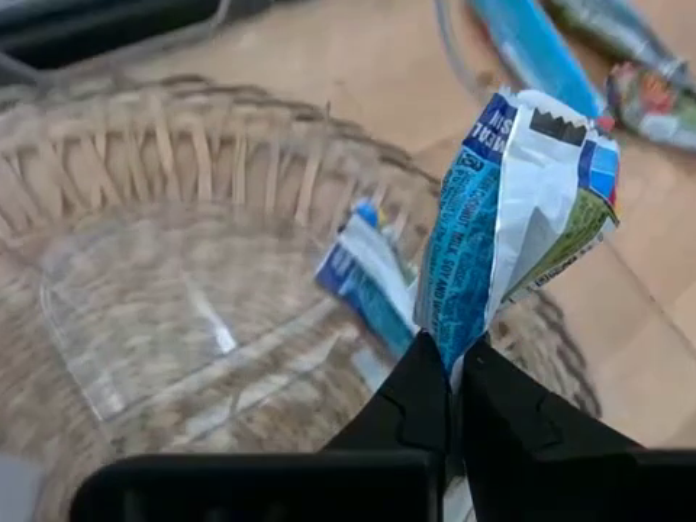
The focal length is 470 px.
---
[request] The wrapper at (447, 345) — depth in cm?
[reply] 9.2 centimeters.
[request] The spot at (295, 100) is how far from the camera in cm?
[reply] 24.5 centimeters.
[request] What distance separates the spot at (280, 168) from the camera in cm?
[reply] 23.0 centimeters.
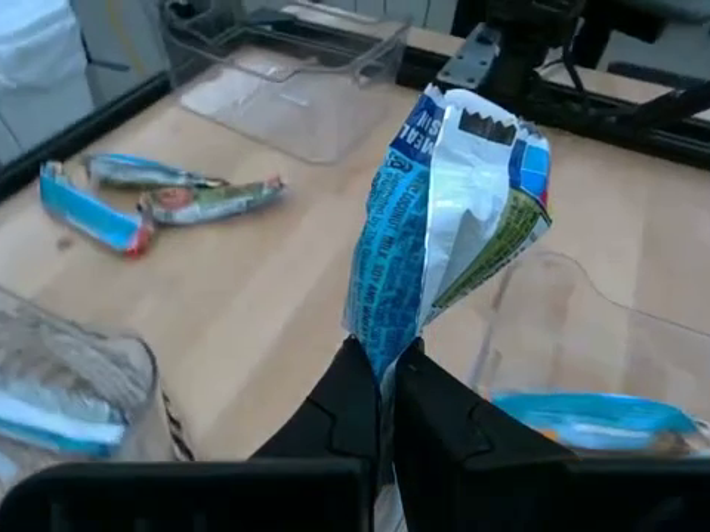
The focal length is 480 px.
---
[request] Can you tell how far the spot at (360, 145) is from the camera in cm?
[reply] 52.8 centimeters.
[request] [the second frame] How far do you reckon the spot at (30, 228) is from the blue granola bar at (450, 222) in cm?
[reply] 44.3 centimeters.
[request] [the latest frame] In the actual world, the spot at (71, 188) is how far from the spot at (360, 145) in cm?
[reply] 28.9 centimeters.
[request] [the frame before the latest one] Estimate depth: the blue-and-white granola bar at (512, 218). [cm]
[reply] 8.8 centimeters.
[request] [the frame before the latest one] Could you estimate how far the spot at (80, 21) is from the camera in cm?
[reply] 23.6 centimeters.
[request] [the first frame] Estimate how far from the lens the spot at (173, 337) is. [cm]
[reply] 19.7 centimeters.
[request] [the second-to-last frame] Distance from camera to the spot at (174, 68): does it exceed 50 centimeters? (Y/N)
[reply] N.
